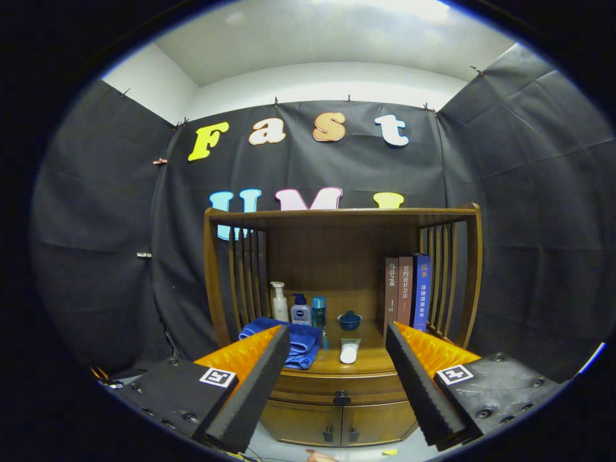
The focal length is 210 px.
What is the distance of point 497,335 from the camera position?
1.736ft

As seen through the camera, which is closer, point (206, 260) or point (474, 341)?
point (206, 260)

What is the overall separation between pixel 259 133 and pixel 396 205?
3.487ft

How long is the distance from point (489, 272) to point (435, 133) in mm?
1204

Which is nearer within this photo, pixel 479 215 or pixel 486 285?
pixel 479 215

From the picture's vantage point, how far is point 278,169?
1.214 meters

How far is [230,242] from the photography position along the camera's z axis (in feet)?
1.687

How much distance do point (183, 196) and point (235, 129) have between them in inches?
25.55

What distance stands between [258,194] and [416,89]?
6.293ft

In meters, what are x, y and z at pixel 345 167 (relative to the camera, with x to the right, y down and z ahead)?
(0.214, -0.439, 1.187)

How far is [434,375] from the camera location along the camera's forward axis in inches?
2.19

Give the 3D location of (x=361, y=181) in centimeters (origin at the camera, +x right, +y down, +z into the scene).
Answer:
(30.1, -33.3, 115.3)

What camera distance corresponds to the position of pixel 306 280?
71.2 cm

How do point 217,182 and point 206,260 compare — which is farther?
point 217,182

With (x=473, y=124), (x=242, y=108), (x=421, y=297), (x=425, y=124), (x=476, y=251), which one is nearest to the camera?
(x=476, y=251)

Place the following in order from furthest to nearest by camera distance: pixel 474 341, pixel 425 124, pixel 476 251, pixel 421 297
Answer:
pixel 425 124 → pixel 474 341 → pixel 421 297 → pixel 476 251

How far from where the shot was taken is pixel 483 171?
0.834m

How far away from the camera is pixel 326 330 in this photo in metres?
0.580

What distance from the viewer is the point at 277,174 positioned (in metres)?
1.204

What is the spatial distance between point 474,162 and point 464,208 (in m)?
0.984

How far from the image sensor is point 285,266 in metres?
0.730

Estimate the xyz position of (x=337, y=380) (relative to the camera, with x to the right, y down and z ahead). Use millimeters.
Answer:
(47, 350, 323)

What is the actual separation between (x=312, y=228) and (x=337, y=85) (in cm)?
180.0
